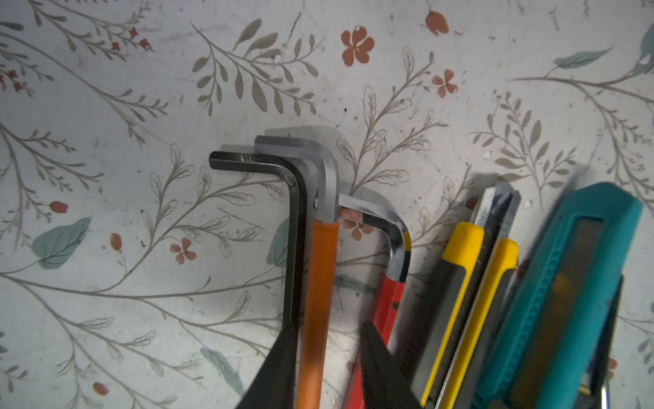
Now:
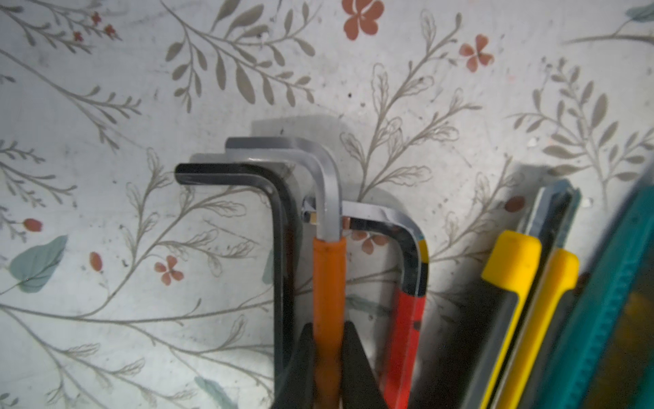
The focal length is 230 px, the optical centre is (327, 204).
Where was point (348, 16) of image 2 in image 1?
[346, 48]
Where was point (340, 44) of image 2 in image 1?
[339, 69]
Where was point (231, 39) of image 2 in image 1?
[249, 58]
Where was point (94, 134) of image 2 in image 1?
[123, 129]
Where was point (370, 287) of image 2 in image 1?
[357, 268]
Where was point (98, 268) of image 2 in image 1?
[117, 248]
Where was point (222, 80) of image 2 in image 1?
[240, 91]
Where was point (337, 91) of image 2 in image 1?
[335, 106]
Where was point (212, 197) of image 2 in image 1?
[226, 188]
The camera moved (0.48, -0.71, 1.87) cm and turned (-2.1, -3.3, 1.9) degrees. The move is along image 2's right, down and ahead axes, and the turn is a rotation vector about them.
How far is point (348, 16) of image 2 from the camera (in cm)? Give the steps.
Match in image 1: (346, 48)
Lens distortion: small, but non-square pixels can throw off triangulation
Estimated depth ≈ 8.7 cm
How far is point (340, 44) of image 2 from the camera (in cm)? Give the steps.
Match in image 1: (339, 69)
Lens distortion: small, but non-square pixels can throw off triangulation
Estimated depth ≈ 8.8 cm
